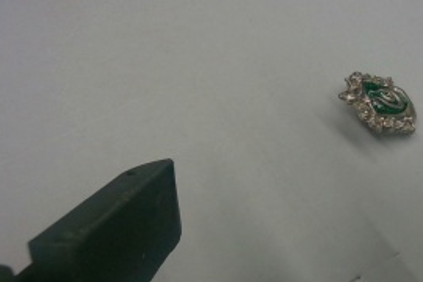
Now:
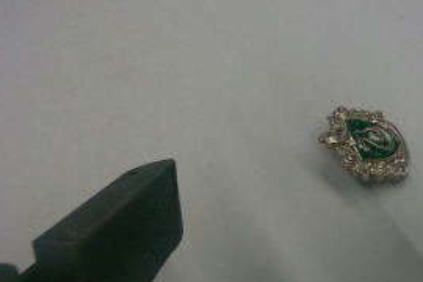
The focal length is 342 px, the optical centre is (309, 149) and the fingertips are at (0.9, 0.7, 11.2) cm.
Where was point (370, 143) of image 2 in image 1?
[383, 101]
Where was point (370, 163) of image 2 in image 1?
[383, 118]
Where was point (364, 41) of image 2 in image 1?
[375, 20]
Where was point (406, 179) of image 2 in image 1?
[414, 134]
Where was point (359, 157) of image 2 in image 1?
[373, 112]
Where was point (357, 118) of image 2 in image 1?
[371, 82]
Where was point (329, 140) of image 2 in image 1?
[348, 97]
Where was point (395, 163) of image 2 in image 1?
[404, 120]
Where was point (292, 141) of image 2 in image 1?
[312, 102]
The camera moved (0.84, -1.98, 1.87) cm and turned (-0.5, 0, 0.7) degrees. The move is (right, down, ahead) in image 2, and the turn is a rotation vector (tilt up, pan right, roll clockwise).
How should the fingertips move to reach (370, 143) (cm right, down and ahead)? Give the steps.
Match in image 1: (383, 101)
Lens distortion: small
With the camera's turn undone = (383, 101) rotated by (0.5, 0, -0.7) degrees = (382, 97)
Shift in y = 97 - 143 = -46 px
Pixels from centre = 97 - 149 = -52 px
Depth = (focal length * move down - pixels from centre * move ahead) / shift = (342 * (-1.98) - (-52) * 1.87) / (-46) = (-677.16 - (-97.24)) / (-46) = -579.92 / (-46) = 12.6 cm
Right of the camera = (x - centre x) * depth / focal length = (370 - 309) * 12.6 / 342 = 2.2 cm
Down from the camera = (y - centre y) * depth / focal length = (143 - 149) * 12.6 / 342 = -0.2 cm
Offset = (right, down, depth) - fingertips = (2.2, -0.2, 12.6) - (0.9, 0.7, 11.2) = (1.3, -0.9, 1.4) cm
Between the fingers? no
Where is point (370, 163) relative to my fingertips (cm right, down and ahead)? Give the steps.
Match in image 1: (383, 118)
Lens distortion: small
With the camera's turn undone = (383, 118) rotated by (0.5, 0, -0.7) degrees = (383, 114)
Shift in y = 114 - 163 = -49 px
Pixels from centre = 114 - 149 = -35 px
Depth = (focal length * move down - pixels from centre * move ahead) / shift = (342 * (-1.98) - (-35) * 1.87) / (-49) = (-677.16 - (-65.45)) / (-49) = -611.71 / (-49) = 12.5 cm
Right of the camera = (x - centre x) * depth / focal length = (370 - 309) * 12.5 / 342 = 2.2 cm
Down from the camera = (y - centre y) * depth / focal length = (163 - 149) * 12.5 / 342 = 0.5 cm
Offset = (right, down, depth) - fingertips = (2.2, 0.5, 12.5) - (0.9, 0.7, 11.2) = (1.3, -0.2, 1.3) cm
Between the fingers? maybe
